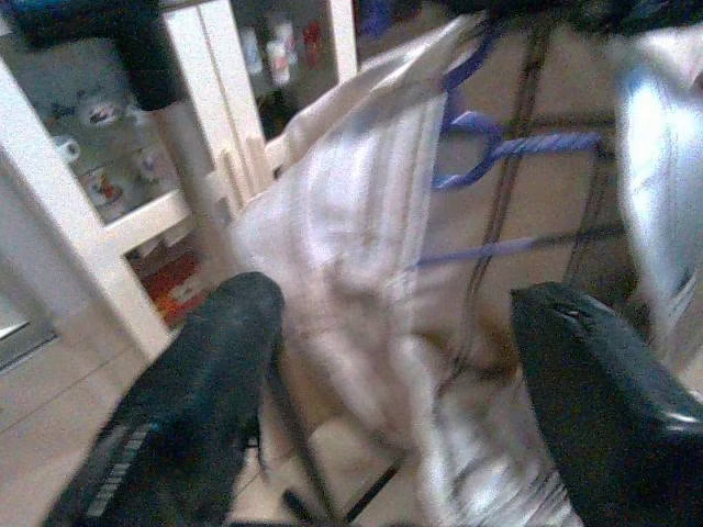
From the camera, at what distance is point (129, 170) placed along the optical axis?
0.820 metres

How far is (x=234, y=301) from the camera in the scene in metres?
0.090

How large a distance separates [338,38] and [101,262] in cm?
65.7

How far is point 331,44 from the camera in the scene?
3.194 feet

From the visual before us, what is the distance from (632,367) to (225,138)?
89.6cm

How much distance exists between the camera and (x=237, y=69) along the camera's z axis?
831 millimetres

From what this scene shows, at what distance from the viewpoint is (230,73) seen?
2.701ft

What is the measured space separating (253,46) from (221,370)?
1.018 metres

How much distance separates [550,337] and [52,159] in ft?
2.648

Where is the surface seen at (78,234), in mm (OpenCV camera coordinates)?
(-474, -54, 765)

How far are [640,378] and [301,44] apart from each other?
1.074m

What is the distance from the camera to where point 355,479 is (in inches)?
34.72

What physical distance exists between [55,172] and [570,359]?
818 millimetres

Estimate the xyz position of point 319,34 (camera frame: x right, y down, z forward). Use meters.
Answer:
(-0.081, -0.504, 0.975)

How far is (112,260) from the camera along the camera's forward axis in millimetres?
821

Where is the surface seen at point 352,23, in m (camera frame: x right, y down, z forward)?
(-0.009, -0.523, 0.966)

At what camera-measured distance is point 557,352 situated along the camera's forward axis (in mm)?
79

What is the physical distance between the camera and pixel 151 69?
0.176 meters
